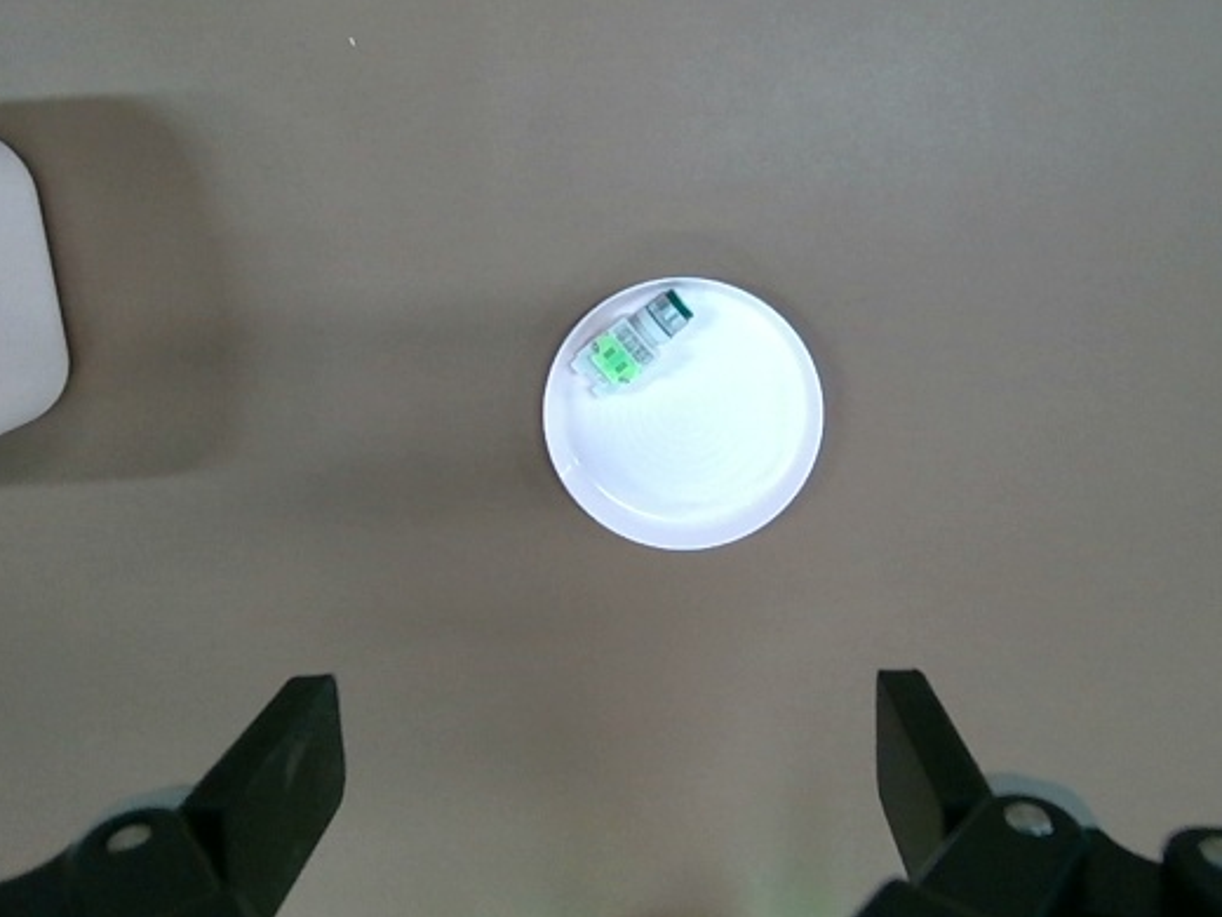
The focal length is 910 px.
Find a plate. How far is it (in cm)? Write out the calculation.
Pixel: (692, 459)
Edge pixels: (544, 413), (821, 413)
Size in the image = 821 - 544 = 277 px
Actual size ≈ 18.4 cm
Depth = focal length * actual size / size in the image = 910 * 18.4 / 277 = 60.4 cm
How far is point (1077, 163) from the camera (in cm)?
58.2
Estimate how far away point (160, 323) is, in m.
0.62
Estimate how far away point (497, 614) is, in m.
0.65
